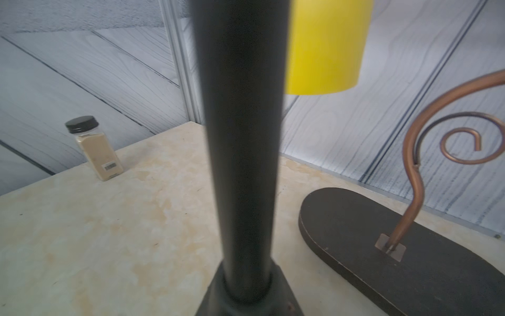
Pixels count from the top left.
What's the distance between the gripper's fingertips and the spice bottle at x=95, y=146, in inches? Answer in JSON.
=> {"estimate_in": 14.2}
